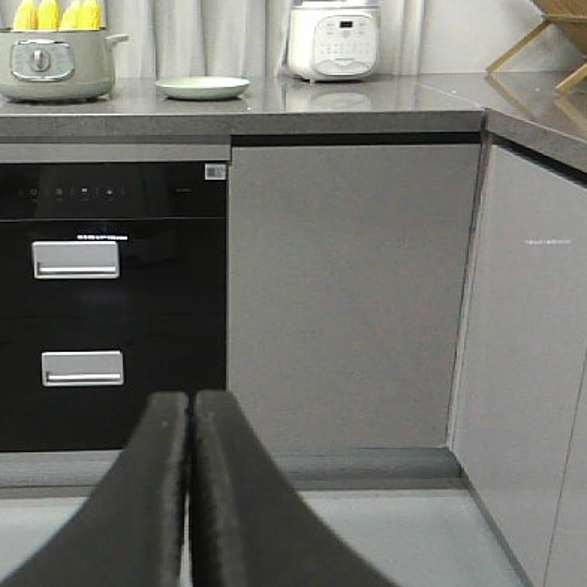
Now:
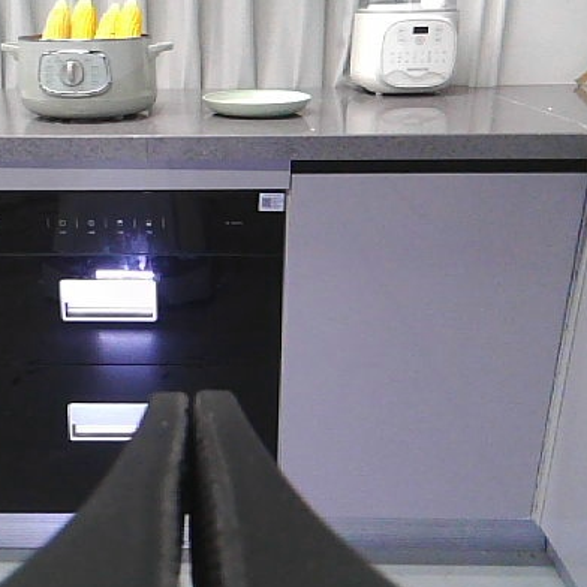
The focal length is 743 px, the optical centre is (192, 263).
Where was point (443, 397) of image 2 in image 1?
[366, 339]
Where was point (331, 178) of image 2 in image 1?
[265, 150]
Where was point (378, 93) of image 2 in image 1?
[311, 80]
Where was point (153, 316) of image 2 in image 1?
[115, 273]
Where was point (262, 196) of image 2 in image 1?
[207, 167]
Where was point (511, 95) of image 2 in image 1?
[428, 81]
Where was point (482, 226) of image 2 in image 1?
[393, 190]
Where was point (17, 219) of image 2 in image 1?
out of view
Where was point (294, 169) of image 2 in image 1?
[233, 143]
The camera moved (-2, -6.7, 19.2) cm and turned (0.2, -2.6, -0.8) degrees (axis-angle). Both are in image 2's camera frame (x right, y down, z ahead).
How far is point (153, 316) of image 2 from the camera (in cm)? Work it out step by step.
Same point in image 1: (115, 273)
Lens distortion: small
With the camera's turn undone = (115, 273) rotated by (-0.2, 2.6, 0.8) degrees = (149, 275)
Parallax in y = 275 − 316 = -41 px
Pixels from centre = 275 − 263 = 12 px
Depth = (focal length × move down − pixels from centre × move ahead) ÷ parallax = (743 × (-6.7) − 12 × 19.2) ÷ (-41) = (-4978.1 − 230.4) ÷ (-41) = -5208.5 ÷ (-41) = 127.0 cm
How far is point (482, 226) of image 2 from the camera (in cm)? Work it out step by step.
Same point in image 1: (393, 190)
Lens distortion: small
With the camera's turn undone = (393, 190) rotated by (-0.2, 2.6, 0.8) degrees = (431, 195)
Parallax in x = 431 − 482 = -51 px
Pixels from centre = 431 − 192 = 239 px
Depth = (focal length × move right − pixels from centre × move ahead) ÷ parallax = (743 × (-2) − 239 × 19.2) ÷ (-51) = (-1486 − 4588.8) ÷ (-51) = -6074.8 ÷ (-51) = 119.1 cm
